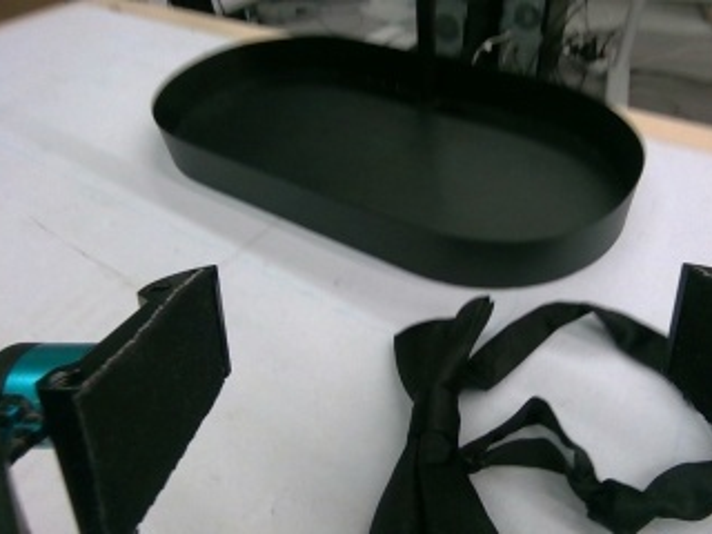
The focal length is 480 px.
Q: Estimate how far from the lens point (47, 112) is. [mm]
A: 382 mm
Q: Locate the black oval tray with one point.
A: (390, 228)
